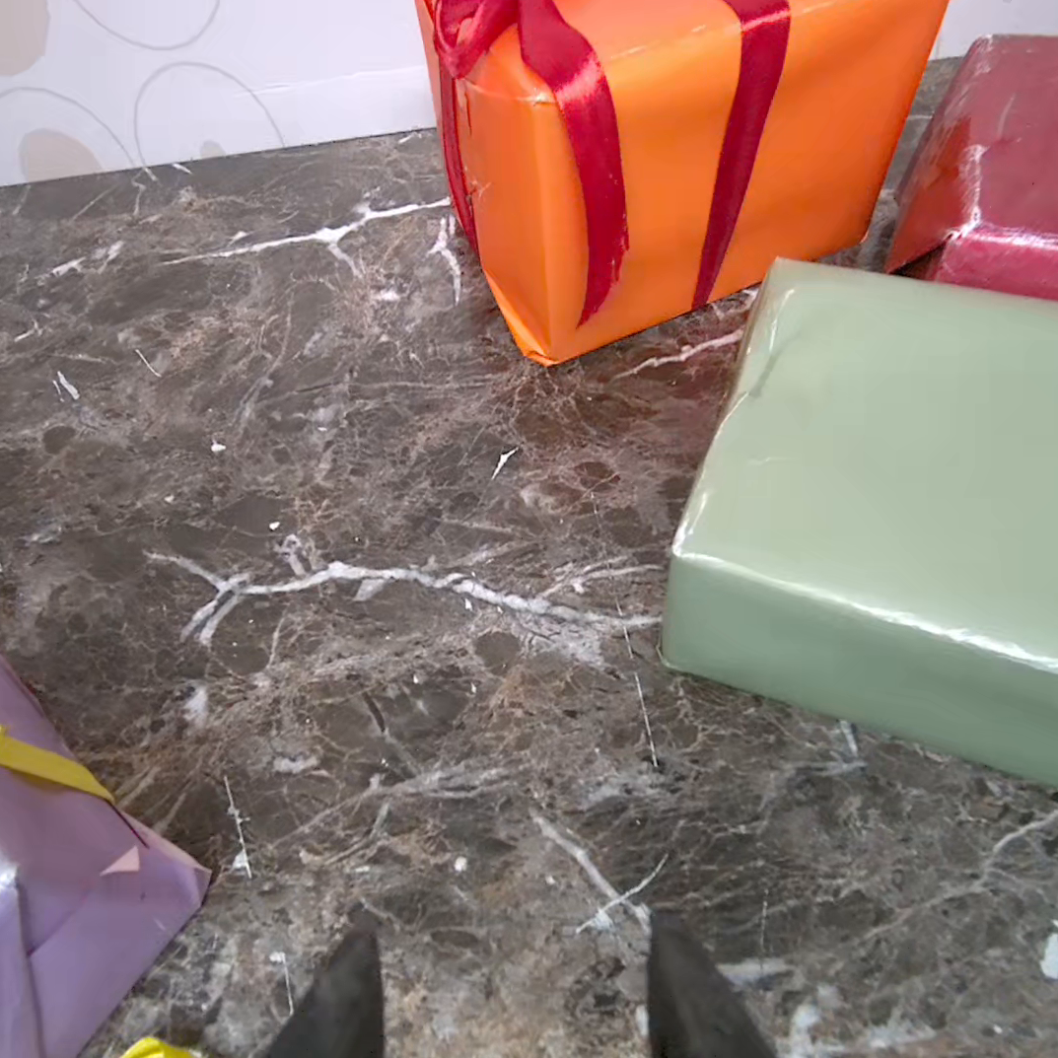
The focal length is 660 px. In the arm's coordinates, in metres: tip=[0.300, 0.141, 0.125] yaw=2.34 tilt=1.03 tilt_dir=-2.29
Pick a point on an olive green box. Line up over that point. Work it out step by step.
Olive green box: pixel (1056, 566)
Where the gripper would land: (564, 994)
Offset right in the picture ≈ 0.134 m
Offset up in the picture ≈ 0.088 m
Picture right, in the arm's axes = (cos(yaw), sin(yaw)) = (cos(2.34), sin(2.34)) = (-0.696, 0.718)
Picture up, in the arm's axes = (-sin(yaw), cos(yaw)) = (-0.718, -0.696)
Move = offset right · picture right + offset up · picture up = 0.134 · (-0.696, 0.718) + 0.088 · (-0.718, -0.696) = (-0.156, 0.035) m
New position = tip + move = (0.300, 0.141) + (-0.156, 0.035) = (0.144, 0.176) m
Length of the move = √((-0.156)² + 0.035²) = 0.160 m
Lined up already (within 0.02 m)? 0.160 ≥ 0.02, so no
